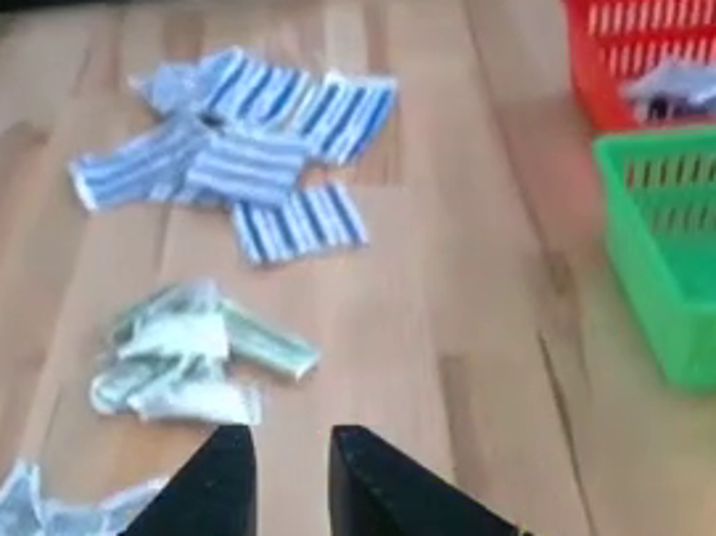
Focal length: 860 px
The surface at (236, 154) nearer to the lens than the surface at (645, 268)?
No
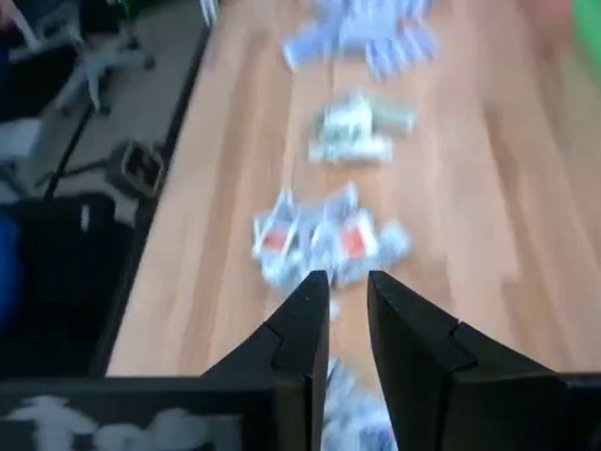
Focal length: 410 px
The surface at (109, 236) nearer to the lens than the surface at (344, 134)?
No
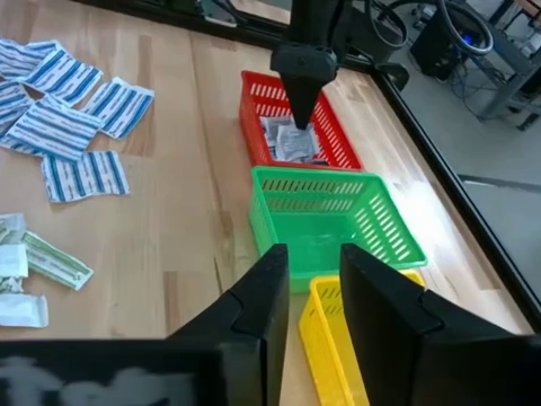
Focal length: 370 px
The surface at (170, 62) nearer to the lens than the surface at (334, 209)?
No
